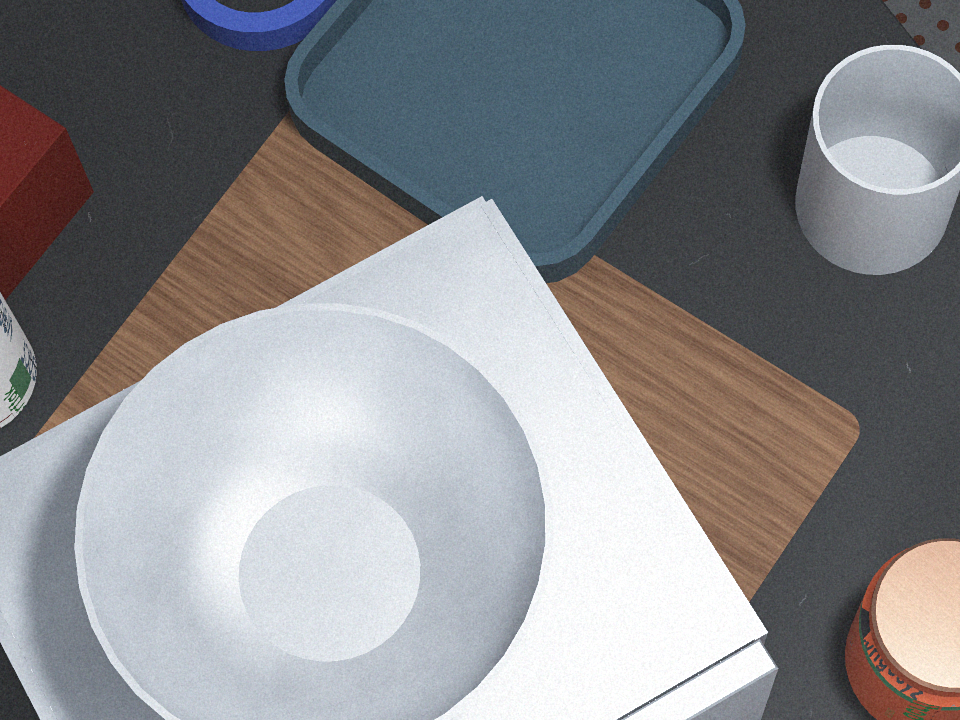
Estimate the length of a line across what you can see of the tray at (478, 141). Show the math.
Real size ≈ 21.9 cm
Opposite edges: (307, 141), (682, 141)
Size in the image = 682 - 307 = 375 px
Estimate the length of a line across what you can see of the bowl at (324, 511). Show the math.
Real size ≈ 18.4 cm
Opposite edges: (77, 511), (552, 511)
Size in the image = 552 - 77 = 475 px
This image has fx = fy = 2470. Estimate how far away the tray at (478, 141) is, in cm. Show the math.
Distance from the camera = focal length × real size / size in the image = 2470 × 21.9 / 375 = 144.2 cm
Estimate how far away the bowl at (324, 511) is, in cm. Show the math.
Distance from the camera = focal length × real size / size in the image = 2470 × 18.4 / 475 = 95.7 cm
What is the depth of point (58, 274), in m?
1.439
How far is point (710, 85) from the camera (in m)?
1.436
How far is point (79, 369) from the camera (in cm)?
141.8
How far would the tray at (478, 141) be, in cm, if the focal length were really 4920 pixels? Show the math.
Distance from the camera = focal length × real size / size in the image = 4920 × 21.9 / 375 = 287.3 cm
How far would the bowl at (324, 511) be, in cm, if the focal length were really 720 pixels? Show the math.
Distance from the camera = focal length × real size / size in the image = 720 × 18.4 / 475 = 27.9 cm
